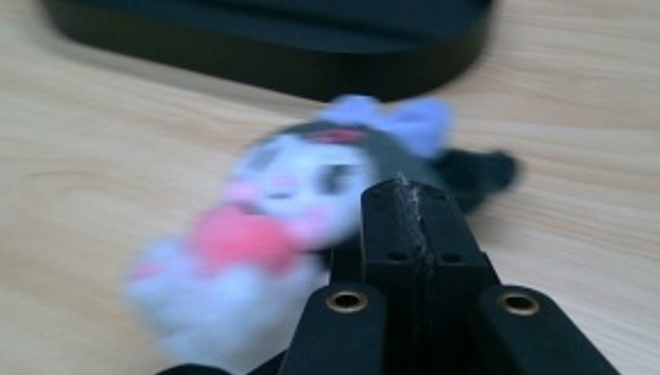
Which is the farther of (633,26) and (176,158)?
(633,26)

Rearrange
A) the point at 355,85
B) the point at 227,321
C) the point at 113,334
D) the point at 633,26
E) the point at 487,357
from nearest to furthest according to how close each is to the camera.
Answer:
the point at 487,357, the point at 227,321, the point at 113,334, the point at 355,85, the point at 633,26

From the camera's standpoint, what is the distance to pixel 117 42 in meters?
0.284

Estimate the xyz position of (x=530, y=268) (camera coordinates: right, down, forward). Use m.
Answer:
(0.075, 0.030, 0.179)

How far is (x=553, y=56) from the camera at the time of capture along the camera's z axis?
26.7cm

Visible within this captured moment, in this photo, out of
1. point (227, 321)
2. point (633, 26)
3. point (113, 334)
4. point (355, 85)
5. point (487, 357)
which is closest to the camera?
point (487, 357)

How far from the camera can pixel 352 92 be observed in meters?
0.244

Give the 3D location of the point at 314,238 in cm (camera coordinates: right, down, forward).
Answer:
(-0.4, 1.2, 11.8)

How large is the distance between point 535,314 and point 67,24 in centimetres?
30.5

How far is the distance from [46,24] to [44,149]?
120 millimetres

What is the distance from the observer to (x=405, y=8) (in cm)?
30.3

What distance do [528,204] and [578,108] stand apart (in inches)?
2.79

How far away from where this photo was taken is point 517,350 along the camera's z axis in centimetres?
6.1

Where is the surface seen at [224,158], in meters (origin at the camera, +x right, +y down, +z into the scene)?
(-0.047, -0.013, 0.229)

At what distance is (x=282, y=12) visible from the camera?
308mm

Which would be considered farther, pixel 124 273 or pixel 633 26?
pixel 633 26

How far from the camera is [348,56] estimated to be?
0.228m

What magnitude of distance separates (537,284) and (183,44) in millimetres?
205

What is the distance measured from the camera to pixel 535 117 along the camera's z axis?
0.234m

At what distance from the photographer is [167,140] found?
0.240 metres

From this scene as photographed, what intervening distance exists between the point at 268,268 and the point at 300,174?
0.103 ft

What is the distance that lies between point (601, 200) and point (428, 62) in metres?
0.099

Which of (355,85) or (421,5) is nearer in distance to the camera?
(355,85)
